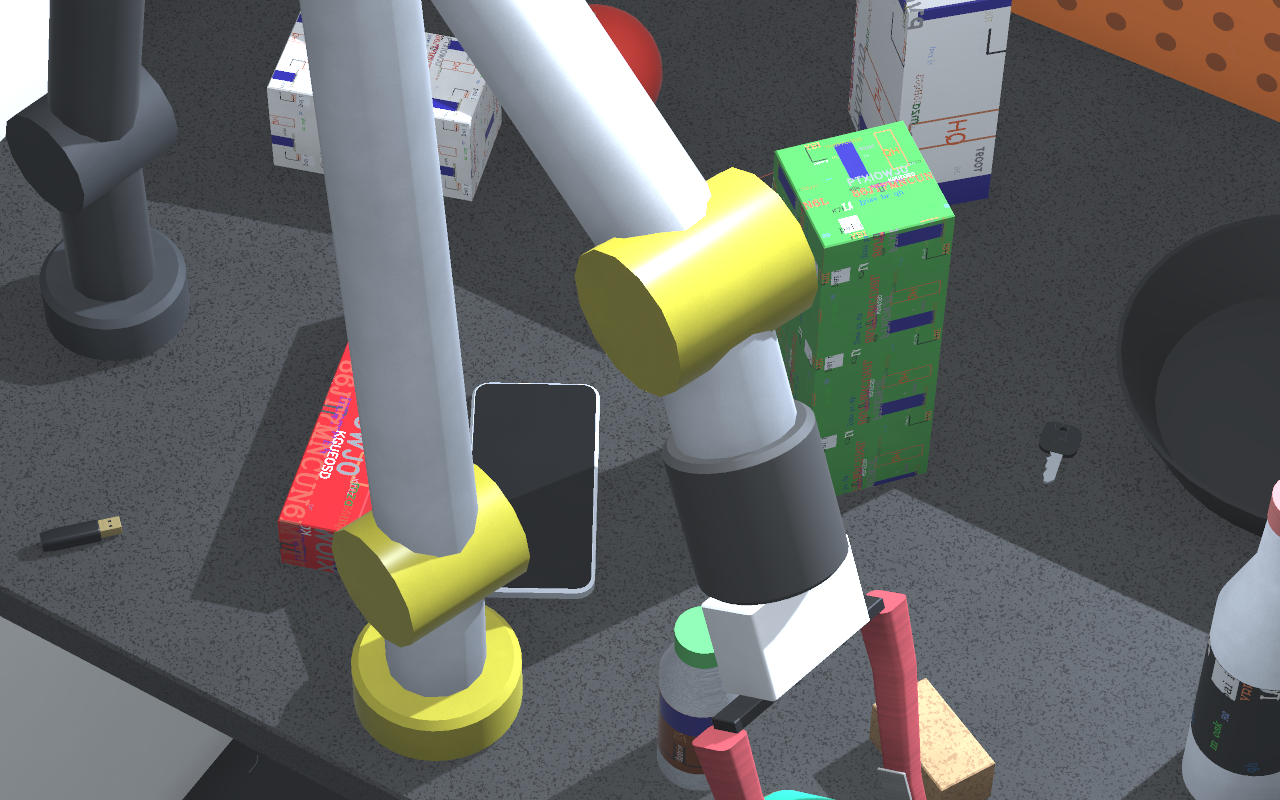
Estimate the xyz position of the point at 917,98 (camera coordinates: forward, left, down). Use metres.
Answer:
(2.117, -0.161, -0.175)

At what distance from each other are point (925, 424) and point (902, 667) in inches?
15.98

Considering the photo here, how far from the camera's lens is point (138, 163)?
2016 mm

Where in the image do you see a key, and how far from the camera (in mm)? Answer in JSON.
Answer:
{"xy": [1058, 446], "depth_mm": 2069}

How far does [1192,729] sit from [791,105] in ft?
1.760

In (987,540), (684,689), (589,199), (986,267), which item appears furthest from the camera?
(986,267)

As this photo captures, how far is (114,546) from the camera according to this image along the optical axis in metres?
2.019

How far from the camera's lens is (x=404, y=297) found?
1.695 meters

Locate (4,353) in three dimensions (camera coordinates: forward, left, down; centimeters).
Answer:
(211.0, 36.8, -2.7)

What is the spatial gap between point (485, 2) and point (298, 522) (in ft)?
1.840

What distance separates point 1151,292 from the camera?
6.887ft

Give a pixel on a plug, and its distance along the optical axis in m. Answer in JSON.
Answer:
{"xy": [79, 534], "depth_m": 2.011}

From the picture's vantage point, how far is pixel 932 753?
1895 millimetres

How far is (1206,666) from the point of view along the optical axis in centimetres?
185.2

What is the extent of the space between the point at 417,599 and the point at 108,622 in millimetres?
243

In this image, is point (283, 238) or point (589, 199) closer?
point (589, 199)

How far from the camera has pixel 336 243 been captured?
5.549 feet

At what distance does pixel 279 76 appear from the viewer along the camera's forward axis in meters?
2.165
